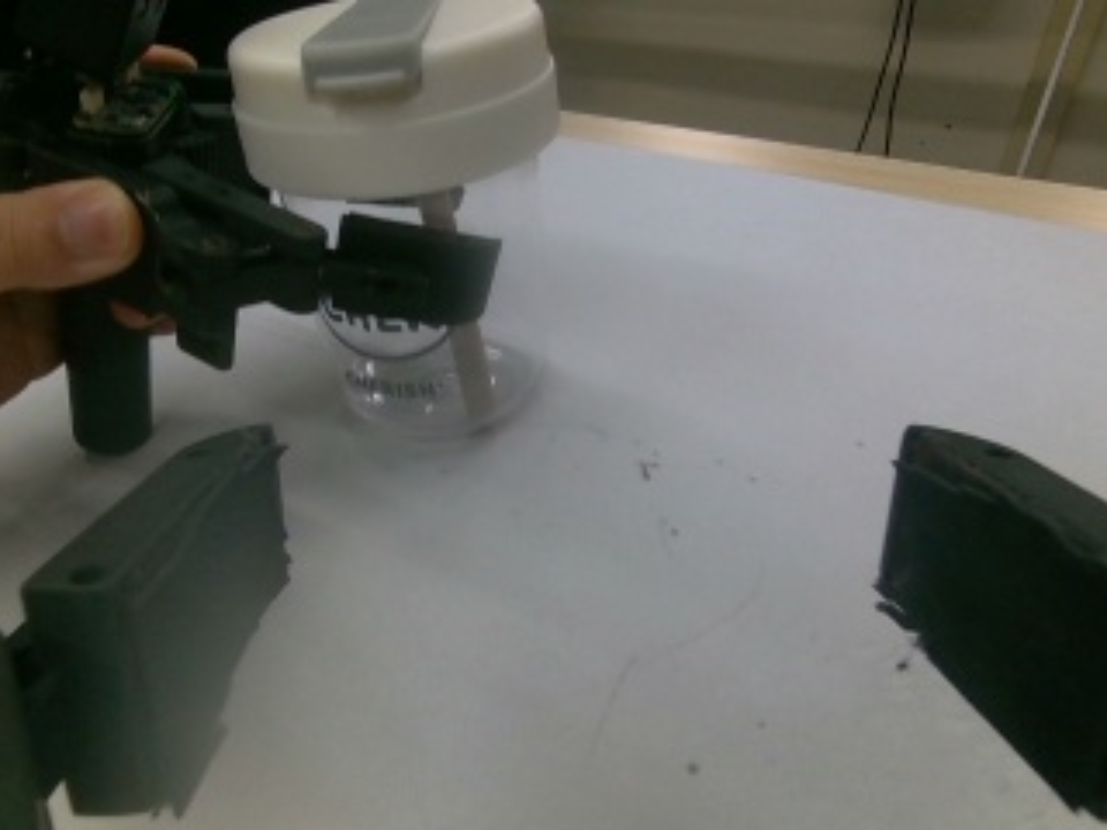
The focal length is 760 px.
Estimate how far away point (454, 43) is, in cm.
16.0
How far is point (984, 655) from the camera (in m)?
0.081
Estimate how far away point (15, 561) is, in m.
0.210
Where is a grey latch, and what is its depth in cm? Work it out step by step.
Position in the image: (364, 50)
Edge pixels: (302, 48), (420, 48)
Size in pixels = 420 - 302 = 118 px
Actual size ≈ 2.5 cm
Distance from the camera = focal length × actual size / size in pixels = 760 × 2.5 / 118 = 16.1 cm
